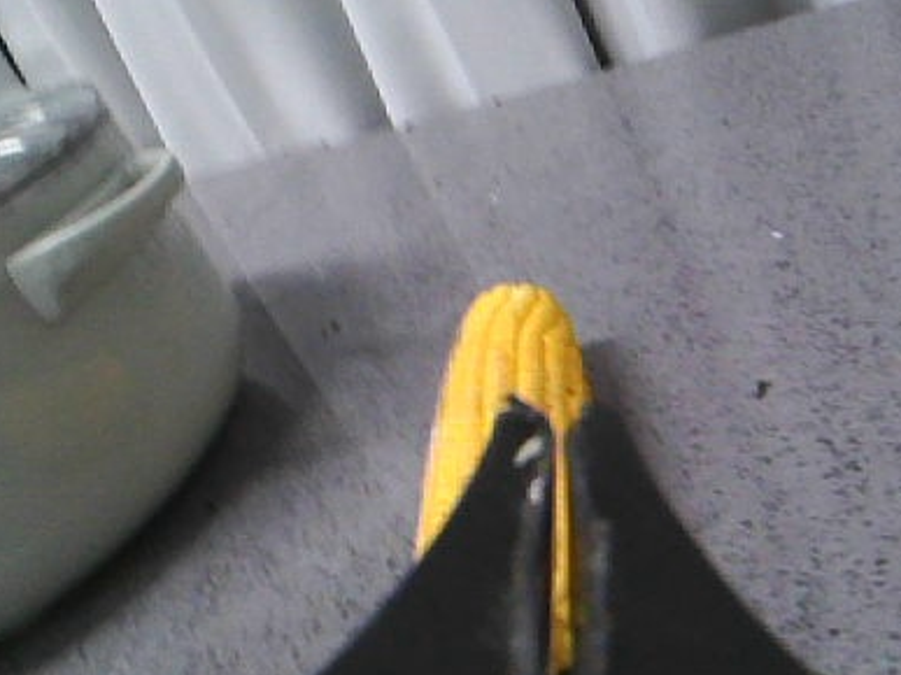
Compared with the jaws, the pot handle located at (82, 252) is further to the left in the image.
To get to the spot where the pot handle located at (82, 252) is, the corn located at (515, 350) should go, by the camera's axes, 5 inches left, 1 inch up and 0 inches forward.
